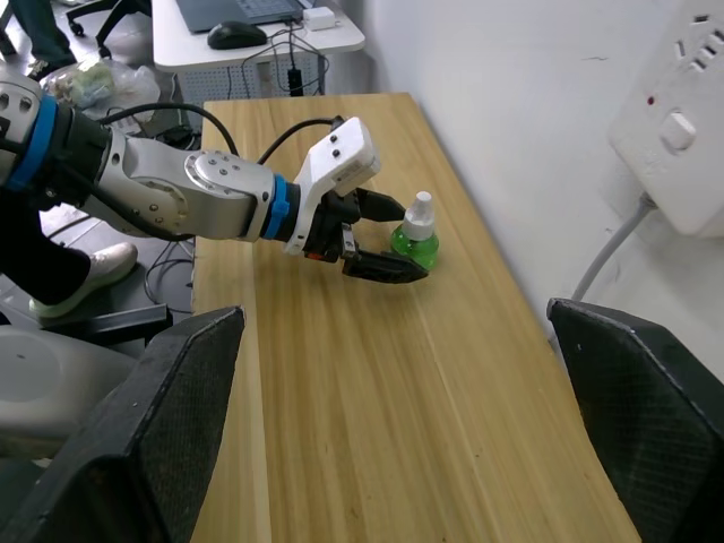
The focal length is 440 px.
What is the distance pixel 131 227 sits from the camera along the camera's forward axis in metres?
0.315

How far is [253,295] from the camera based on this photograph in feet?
1.314

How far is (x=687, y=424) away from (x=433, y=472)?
276 mm

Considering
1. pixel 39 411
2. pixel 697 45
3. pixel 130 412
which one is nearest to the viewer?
pixel 130 412

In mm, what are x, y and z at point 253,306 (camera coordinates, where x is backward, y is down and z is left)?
(-393, 31, 95)

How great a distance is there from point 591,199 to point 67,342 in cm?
45.3

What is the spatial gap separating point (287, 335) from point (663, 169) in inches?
11.28

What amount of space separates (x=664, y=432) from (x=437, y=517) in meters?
0.265

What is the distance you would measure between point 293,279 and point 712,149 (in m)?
0.318

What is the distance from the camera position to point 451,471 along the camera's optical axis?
313 millimetres

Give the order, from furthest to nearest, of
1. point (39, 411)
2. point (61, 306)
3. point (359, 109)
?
point (61, 306) > point (359, 109) > point (39, 411)

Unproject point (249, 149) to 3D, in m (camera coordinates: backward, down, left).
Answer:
(-0.547, -0.151, 0.139)

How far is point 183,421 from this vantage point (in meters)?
0.069

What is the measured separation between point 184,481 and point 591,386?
7.6 centimetres

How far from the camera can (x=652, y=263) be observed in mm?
301

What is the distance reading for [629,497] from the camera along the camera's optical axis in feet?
0.247

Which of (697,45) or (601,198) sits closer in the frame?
(697,45)

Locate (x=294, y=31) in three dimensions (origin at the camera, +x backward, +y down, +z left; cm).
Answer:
(-85.4, -47.0, 13.0)

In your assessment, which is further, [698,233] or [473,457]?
[473,457]

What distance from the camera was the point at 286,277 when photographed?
41.7 centimetres

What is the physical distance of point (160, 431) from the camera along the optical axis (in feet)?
0.204

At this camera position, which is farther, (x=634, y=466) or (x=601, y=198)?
(x=601, y=198)

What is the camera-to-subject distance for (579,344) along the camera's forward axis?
0.091 meters
